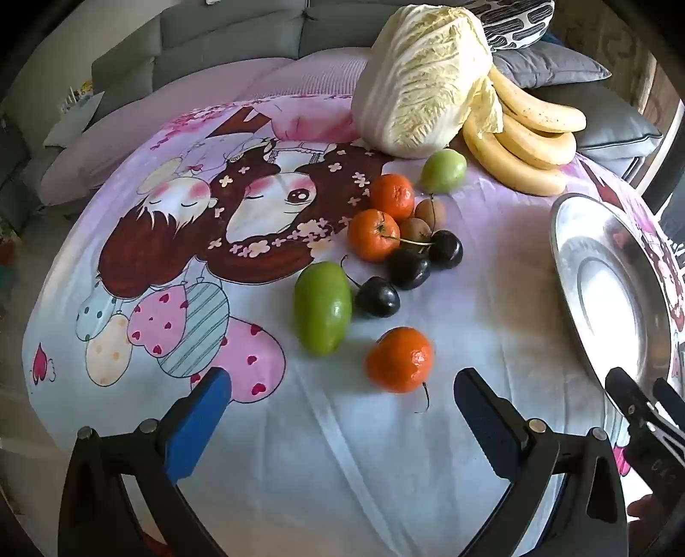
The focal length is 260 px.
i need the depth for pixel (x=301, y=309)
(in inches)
5.7 in or so.
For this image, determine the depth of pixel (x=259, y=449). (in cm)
12.9 cm.
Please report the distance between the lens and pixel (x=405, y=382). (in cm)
12.8 cm, roughly.
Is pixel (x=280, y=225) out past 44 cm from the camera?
No.
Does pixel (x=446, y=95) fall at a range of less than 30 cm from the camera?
Yes.
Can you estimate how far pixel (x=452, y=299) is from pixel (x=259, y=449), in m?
Just about 0.157 m.
